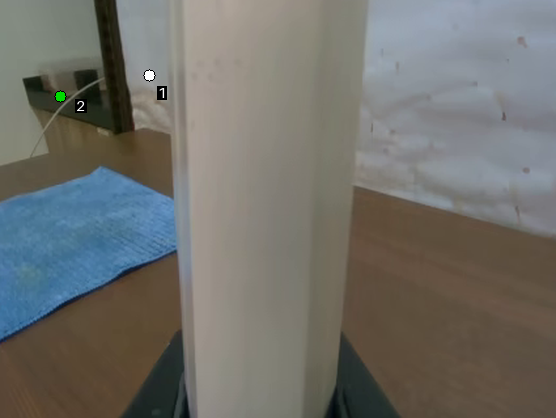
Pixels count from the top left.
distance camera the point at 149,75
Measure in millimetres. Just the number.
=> 840
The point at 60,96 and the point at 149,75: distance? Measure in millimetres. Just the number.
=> 549
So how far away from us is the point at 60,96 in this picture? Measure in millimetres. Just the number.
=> 1226
